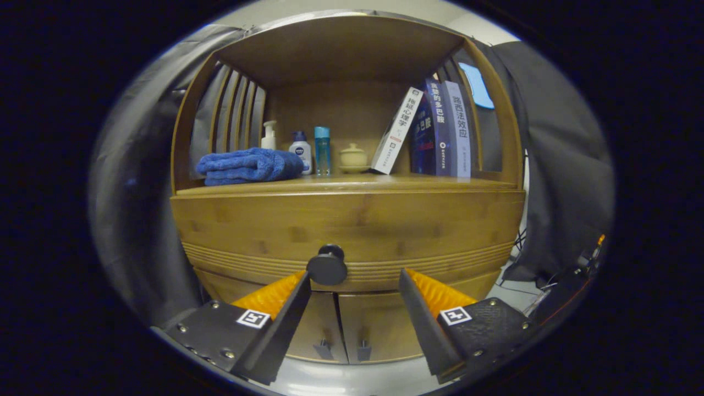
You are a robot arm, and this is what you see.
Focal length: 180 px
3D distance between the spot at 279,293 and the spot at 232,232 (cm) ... 14
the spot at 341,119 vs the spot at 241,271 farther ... spot at 341,119
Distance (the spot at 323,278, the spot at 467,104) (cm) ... 43
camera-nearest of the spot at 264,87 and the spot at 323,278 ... spot at 323,278
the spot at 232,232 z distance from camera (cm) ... 19
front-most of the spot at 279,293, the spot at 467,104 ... spot at 279,293
